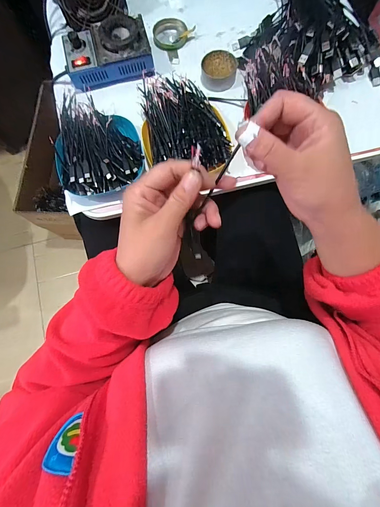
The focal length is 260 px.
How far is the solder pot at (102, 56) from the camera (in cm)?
46.2
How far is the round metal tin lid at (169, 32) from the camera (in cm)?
50.8
